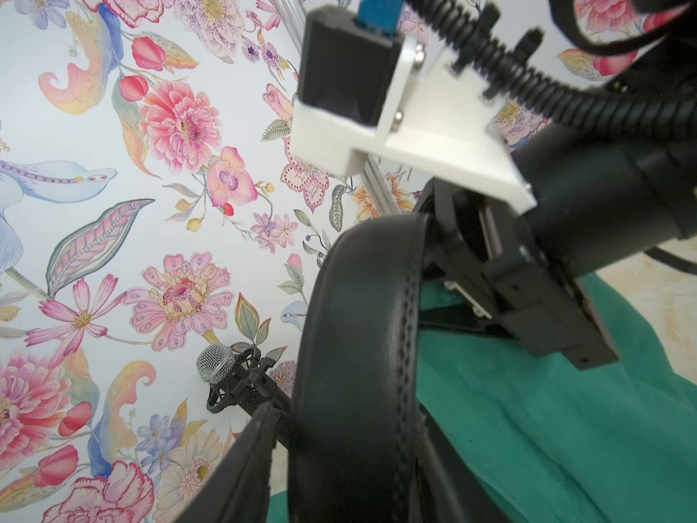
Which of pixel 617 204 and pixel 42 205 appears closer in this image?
pixel 617 204

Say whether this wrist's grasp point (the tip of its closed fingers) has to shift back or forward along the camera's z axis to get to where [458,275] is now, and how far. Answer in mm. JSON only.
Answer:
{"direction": "forward", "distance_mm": 25}

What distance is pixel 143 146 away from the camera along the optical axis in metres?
0.42

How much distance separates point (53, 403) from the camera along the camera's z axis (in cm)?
35.9

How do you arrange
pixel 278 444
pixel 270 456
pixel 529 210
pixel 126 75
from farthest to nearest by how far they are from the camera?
pixel 278 444 → pixel 126 75 → pixel 529 210 → pixel 270 456

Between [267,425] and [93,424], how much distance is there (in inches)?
18.26

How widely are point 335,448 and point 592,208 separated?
11.0cm

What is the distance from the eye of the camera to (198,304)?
1.560ft

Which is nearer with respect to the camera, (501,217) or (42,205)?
(501,217)

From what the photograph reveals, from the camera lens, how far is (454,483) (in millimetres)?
65

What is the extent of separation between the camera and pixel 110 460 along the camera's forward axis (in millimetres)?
398

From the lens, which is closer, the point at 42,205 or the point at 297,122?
the point at 297,122

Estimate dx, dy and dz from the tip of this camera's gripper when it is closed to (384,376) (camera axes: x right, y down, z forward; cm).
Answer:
(1.1, -2.1, -2.0)

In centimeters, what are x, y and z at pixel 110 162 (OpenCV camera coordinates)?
(-33.0, -12.9, 39.7)

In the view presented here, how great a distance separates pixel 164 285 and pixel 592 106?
50.7 centimetres

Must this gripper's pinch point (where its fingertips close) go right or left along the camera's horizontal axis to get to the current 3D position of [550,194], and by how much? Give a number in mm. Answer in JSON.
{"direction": "right", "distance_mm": 76}

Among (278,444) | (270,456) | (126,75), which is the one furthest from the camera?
(278,444)

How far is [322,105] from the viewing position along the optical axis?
9.7 cm

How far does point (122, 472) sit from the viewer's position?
0.41 metres

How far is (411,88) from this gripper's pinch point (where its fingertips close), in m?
0.11

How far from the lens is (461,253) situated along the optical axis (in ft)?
0.38

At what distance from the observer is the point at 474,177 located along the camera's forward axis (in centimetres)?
10.4

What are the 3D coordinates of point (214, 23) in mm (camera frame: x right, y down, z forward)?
(-231, -383, 490)

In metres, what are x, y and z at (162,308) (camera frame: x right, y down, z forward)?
(-0.283, 0.066, 0.440)

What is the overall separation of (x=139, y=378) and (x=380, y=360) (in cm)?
48.1

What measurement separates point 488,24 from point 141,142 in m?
0.49

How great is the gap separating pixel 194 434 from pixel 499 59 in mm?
577
